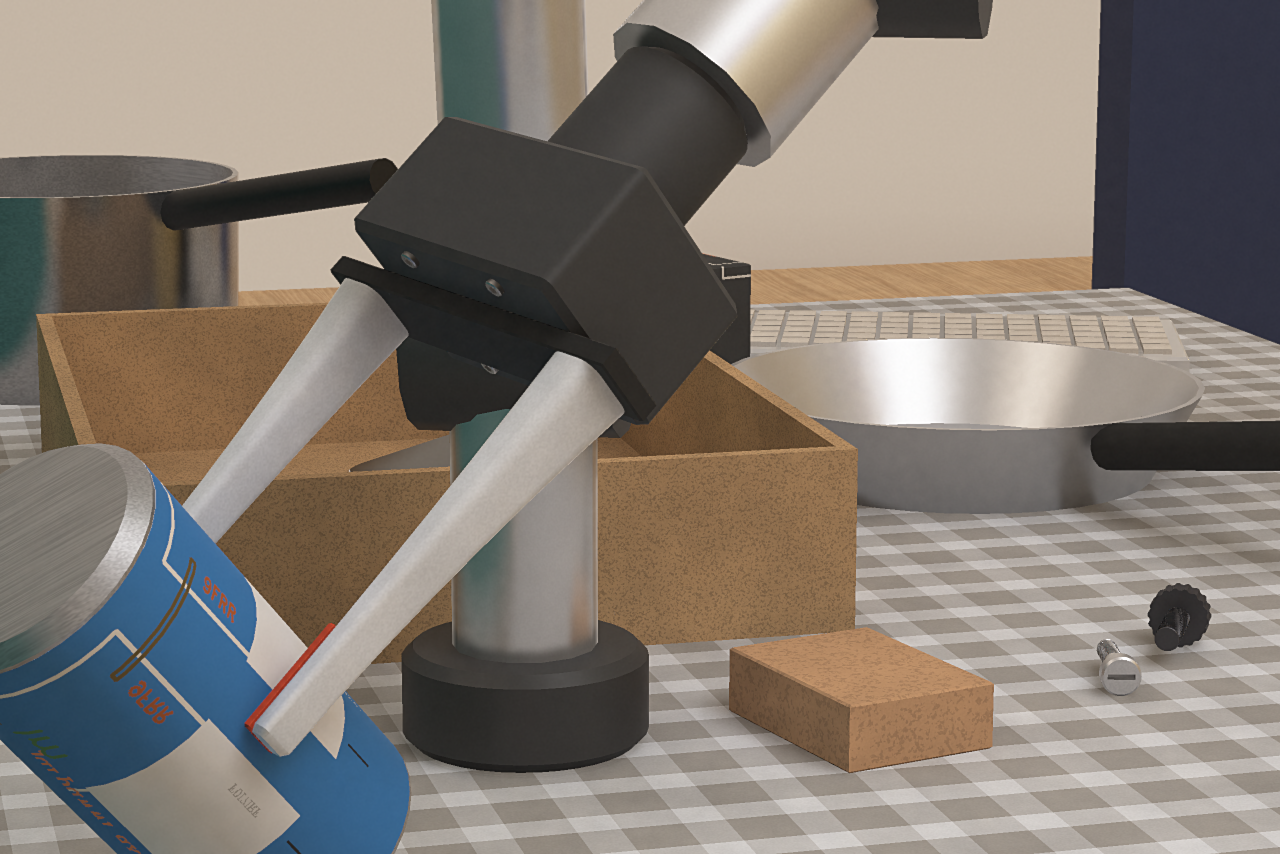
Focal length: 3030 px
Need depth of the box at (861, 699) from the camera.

104.5 centimeters

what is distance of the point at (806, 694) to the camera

106.3 centimeters

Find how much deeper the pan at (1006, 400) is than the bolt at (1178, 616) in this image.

41.8 centimeters

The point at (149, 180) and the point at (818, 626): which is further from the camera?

the point at (149, 180)

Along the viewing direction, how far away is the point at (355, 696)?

113.2 centimeters

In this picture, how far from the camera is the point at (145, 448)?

153.3 centimeters

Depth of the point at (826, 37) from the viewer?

77.1 centimeters

